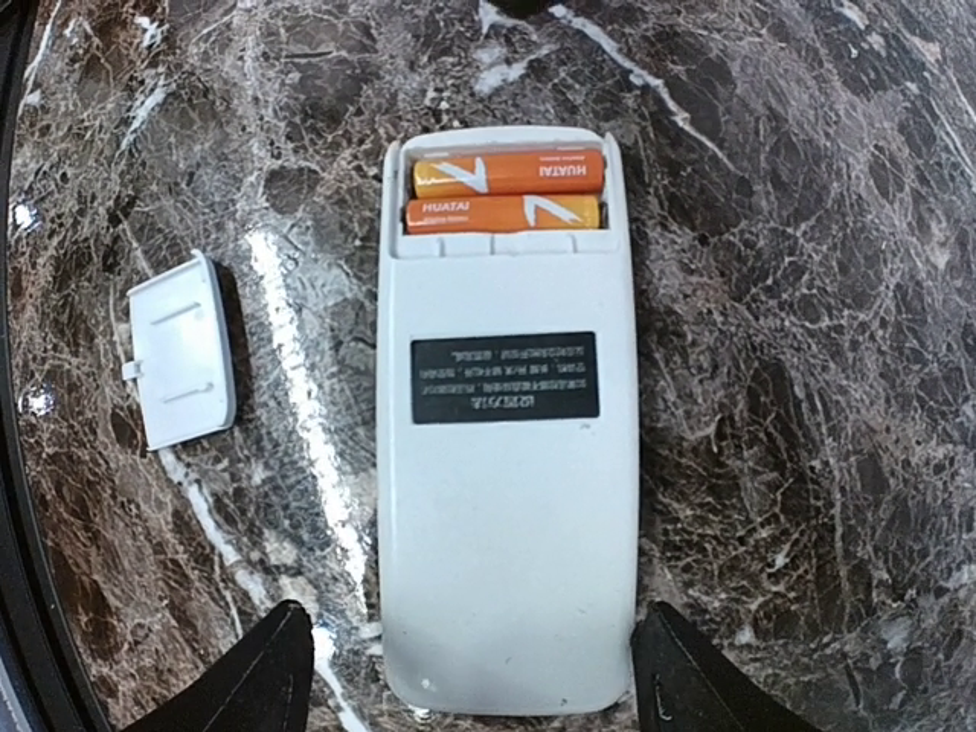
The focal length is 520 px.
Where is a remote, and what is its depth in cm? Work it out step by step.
Location: (507, 504)
Opposite edges: (377, 420), (638, 420)
Apparent size = 638 - 377 = 261 px
Physical size: about 5.2 cm
Distance from the camera = focal length * physical size / apparent size = 520 * 5.2 / 261 = 10.4 cm
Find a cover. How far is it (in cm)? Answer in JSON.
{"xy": [180, 351], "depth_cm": 12.9}
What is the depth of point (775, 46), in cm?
12.3
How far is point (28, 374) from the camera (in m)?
0.138
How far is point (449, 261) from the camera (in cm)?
10.7
